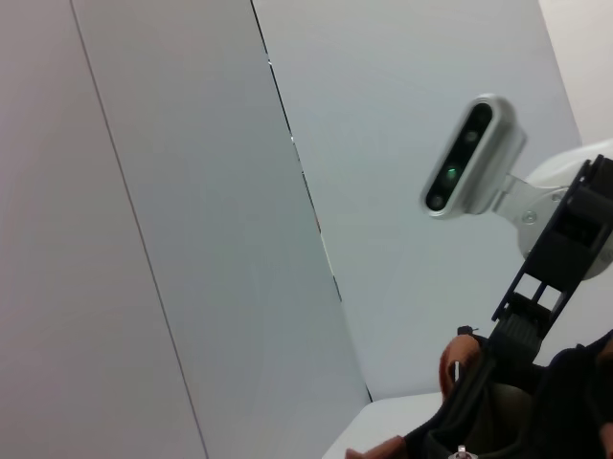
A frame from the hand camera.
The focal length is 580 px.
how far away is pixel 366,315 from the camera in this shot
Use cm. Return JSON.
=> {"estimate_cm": 95.1}
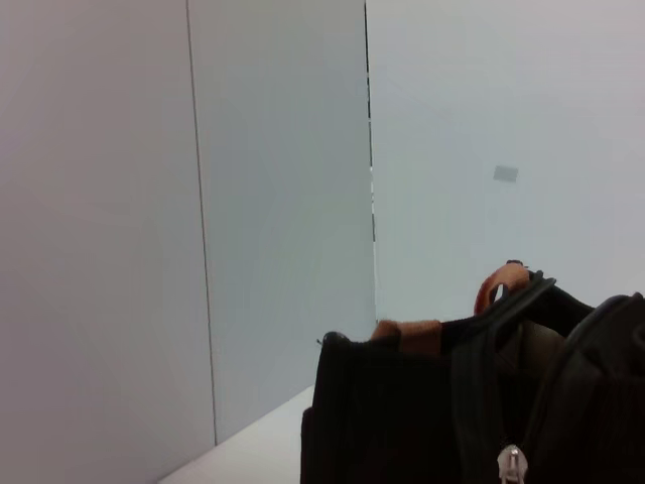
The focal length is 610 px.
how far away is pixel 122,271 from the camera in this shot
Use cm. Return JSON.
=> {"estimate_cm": 54.0}
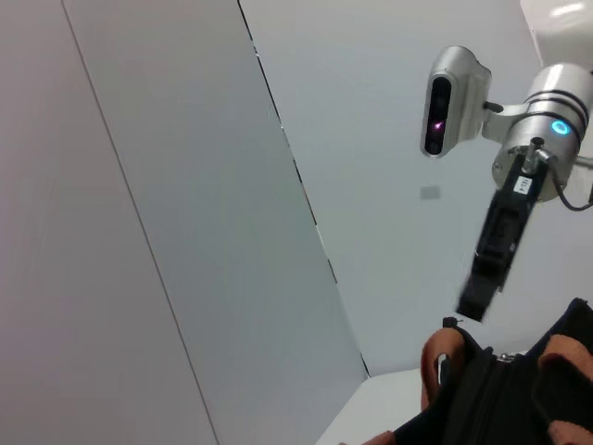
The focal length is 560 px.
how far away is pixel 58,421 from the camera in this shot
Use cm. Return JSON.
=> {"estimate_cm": 48.5}
